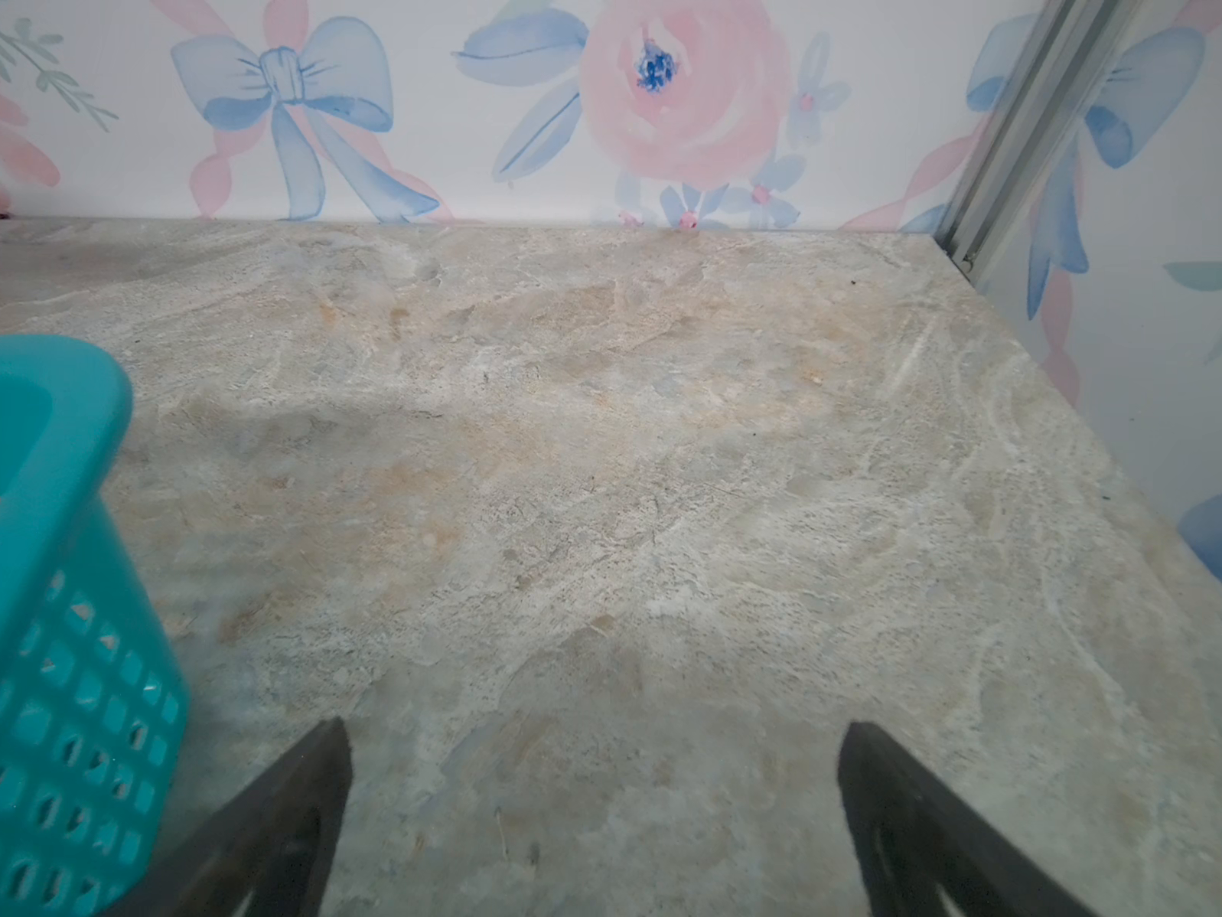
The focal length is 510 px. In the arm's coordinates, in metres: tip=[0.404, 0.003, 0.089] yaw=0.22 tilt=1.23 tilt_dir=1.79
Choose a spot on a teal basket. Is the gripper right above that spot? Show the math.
Teal basket: pixel (44, 683)
Spot straight below the gripper: (607, 837)
Gap right in the image ≈ -0.117 m
Gap up in the image ≈ 0.011 m
Image right, in the arm's axes = (cos(yaw), sin(yaw)) = (cos(0.22), sin(0.22)) = (0.976, 0.218)
Image up, in the arm's axes = (-sin(yaw), cos(yaw)) = (-0.218, 0.976)
Move = gap right × image right + gap up × image up = -0.117 × (0.976, 0.218) + 0.011 × (-0.218, 0.976) = (-0.117, -0.015) m
Target = tip + move = (0.404, 0.003) + (-0.117, -0.015) = (0.287, -0.012) m
Distance to move = √((-0.117)² + (-0.015)²) = 0.118 m
Lined up (within 0.02 m)? 0.118 ≥ 0.02, so no
